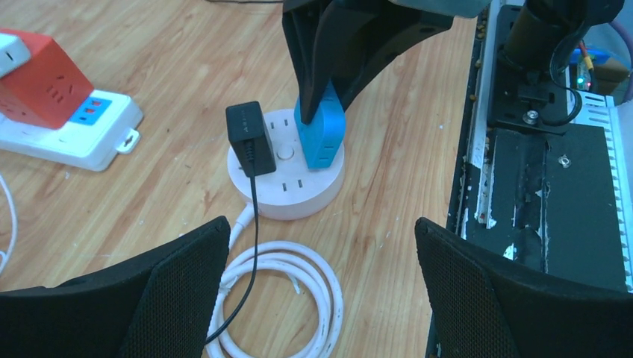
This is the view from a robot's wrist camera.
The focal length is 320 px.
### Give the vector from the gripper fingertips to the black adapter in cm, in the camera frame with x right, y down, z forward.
[-4.9, -4.9, 7.0]

